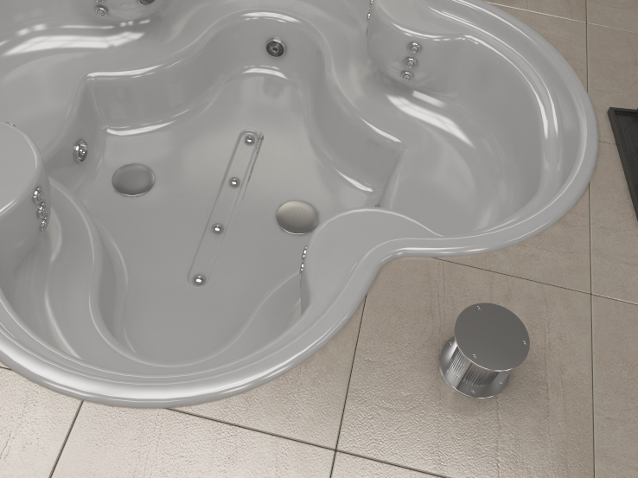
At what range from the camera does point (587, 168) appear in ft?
6.45

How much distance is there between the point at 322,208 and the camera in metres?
2.64

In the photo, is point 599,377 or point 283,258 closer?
point 599,377

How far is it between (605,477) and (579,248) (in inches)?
21.5

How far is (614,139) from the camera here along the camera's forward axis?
2.07 meters

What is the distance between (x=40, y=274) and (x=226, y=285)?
1.93ft

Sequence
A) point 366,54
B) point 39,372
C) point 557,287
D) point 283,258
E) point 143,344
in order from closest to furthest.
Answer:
point 39,372, point 557,287, point 143,344, point 283,258, point 366,54

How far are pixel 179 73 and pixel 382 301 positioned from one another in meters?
1.38

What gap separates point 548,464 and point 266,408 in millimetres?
560

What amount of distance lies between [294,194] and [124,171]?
0.59m

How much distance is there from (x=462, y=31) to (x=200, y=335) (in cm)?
122

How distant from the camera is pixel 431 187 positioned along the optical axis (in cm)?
242

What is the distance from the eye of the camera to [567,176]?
2000 mm

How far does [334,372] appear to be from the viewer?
1.59 metres

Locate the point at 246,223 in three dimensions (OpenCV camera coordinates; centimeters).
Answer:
(-24, -5, 257)

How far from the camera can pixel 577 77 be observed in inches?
85.4

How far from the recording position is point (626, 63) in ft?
7.40

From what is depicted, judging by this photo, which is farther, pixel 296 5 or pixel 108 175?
pixel 296 5

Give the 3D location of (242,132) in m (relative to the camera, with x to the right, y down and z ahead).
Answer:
(-0.28, -0.39, 2.81)

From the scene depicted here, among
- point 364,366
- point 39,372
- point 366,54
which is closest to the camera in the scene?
point 39,372

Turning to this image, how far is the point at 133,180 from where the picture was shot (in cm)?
261

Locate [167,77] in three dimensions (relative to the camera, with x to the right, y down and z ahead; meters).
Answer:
(-0.53, -0.57, 2.66)
